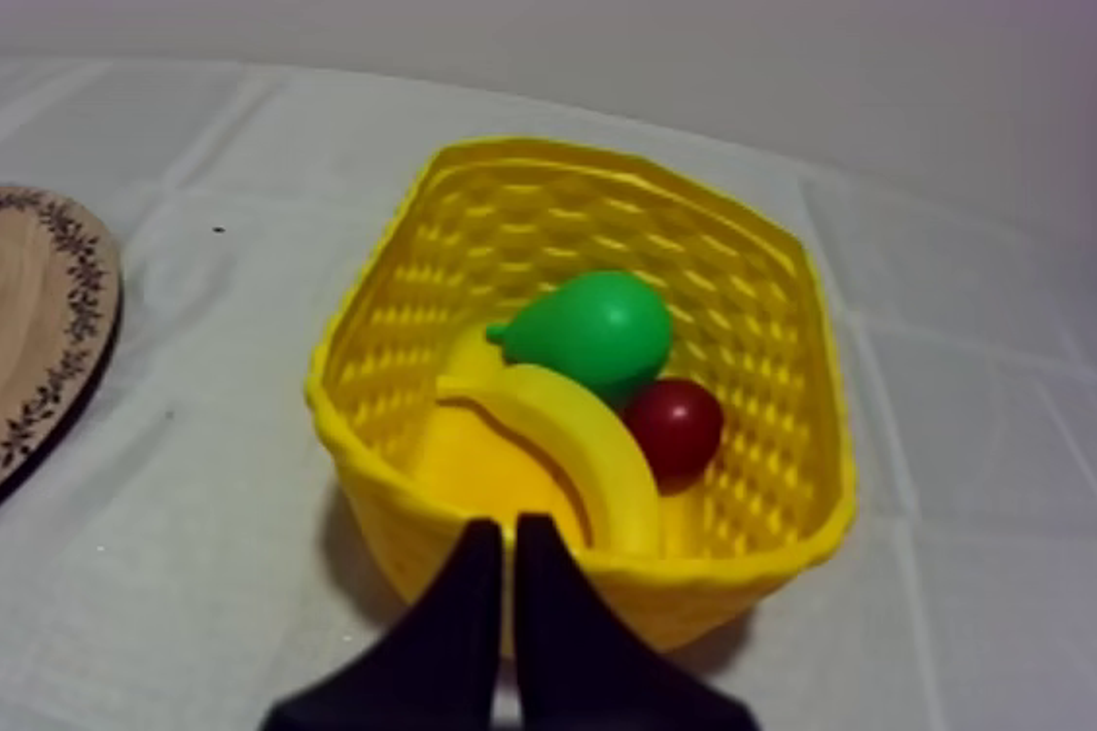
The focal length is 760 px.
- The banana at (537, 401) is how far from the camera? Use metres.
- 0.328 m
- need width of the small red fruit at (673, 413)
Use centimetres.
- 3.9 cm
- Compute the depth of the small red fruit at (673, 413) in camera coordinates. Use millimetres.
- 324 mm
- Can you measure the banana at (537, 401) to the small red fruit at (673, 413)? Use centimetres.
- 5.9 cm
